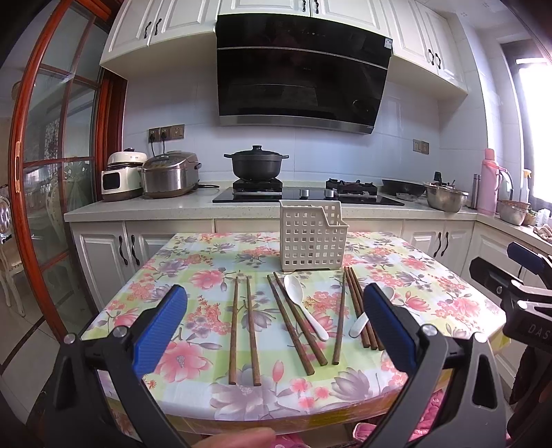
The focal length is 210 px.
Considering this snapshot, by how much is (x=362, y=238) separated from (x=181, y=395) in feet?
2.202

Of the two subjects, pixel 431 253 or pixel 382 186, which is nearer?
pixel 431 253

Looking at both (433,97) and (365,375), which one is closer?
(365,375)

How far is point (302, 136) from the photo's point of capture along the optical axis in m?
1.199

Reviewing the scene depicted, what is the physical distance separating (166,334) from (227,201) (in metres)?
0.701

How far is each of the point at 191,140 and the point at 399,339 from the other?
134.9cm

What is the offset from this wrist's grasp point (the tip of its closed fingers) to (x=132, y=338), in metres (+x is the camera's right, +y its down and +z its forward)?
(-0.056, 0.009, -0.069)

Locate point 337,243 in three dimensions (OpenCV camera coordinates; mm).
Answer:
(137, 37, 455)

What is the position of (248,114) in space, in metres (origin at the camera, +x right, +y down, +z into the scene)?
(-0.143, -0.609, 1.033)

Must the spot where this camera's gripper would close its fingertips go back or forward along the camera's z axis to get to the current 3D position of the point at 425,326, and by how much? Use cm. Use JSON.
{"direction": "back", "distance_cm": 6.8}

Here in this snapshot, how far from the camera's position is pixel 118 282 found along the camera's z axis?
2.490 feet

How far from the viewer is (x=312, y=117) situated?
1.063 meters

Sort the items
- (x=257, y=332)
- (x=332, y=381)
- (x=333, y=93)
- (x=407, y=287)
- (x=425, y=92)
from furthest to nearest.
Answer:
(x=425, y=92) → (x=333, y=93) → (x=407, y=287) → (x=257, y=332) → (x=332, y=381)

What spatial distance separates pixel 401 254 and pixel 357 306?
323 millimetres

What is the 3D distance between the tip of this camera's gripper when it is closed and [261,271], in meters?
0.351

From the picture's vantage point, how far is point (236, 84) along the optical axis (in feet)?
2.956

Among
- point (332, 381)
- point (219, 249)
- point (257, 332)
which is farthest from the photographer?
point (219, 249)

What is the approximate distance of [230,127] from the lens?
115.1 centimetres

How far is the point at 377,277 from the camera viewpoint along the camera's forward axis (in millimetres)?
435

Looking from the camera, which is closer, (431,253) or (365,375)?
(365,375)

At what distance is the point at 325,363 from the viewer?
226 mm

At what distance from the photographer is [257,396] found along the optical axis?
0.183 meters

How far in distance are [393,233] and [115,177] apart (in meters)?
1.303

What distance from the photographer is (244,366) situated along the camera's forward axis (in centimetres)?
22.6

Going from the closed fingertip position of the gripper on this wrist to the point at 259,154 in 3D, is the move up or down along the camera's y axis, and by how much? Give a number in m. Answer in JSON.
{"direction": "up", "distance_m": 0.341}

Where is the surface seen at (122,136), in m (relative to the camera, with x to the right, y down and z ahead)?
(-1.042, -0.617, 1.086)

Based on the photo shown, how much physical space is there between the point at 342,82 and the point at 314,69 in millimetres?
173
